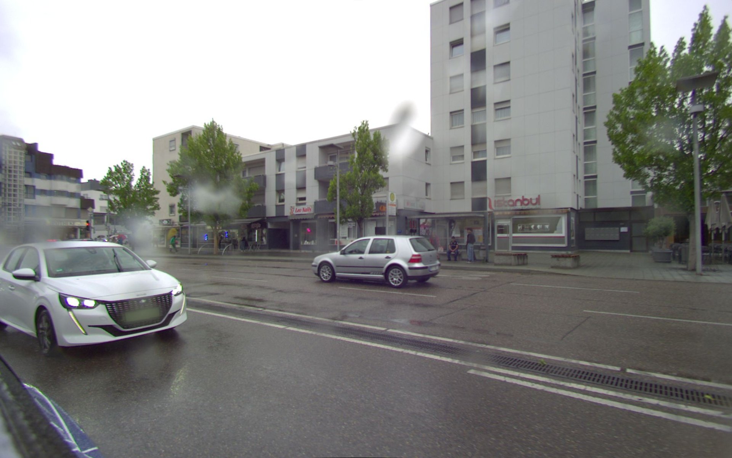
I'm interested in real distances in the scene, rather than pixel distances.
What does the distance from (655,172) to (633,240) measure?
14.0 m

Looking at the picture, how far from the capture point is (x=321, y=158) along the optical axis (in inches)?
1271

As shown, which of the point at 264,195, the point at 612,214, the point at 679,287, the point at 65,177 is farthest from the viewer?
the point at 65,177

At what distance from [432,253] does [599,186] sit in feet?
88.8

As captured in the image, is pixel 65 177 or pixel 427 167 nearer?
pixel 427 167

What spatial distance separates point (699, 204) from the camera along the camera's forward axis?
40.6 ft

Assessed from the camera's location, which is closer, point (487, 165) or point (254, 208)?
point (487, 165)

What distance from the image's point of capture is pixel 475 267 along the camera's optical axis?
48.2 feet

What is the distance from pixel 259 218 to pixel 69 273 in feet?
99.6

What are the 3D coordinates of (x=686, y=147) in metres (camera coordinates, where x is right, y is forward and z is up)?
(12.06, 14.09, 2.90)

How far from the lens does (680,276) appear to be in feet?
36.8

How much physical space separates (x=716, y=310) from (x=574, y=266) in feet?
30.2

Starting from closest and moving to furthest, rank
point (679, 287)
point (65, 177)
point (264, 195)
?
point (679, 287), point (264, 195), point (65, 177)

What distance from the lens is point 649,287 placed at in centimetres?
931

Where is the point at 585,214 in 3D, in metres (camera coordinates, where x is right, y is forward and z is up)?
(16.88, 28.45, 0.94)

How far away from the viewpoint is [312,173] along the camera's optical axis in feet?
105

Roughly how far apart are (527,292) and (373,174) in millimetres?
13995

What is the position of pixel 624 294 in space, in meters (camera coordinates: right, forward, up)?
(5.88, 8.48, -1.45)

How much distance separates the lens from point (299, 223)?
3444 cm

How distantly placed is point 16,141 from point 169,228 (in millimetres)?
42141

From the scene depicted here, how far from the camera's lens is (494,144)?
28.4m

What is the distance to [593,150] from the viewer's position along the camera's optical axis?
30680 millimetres
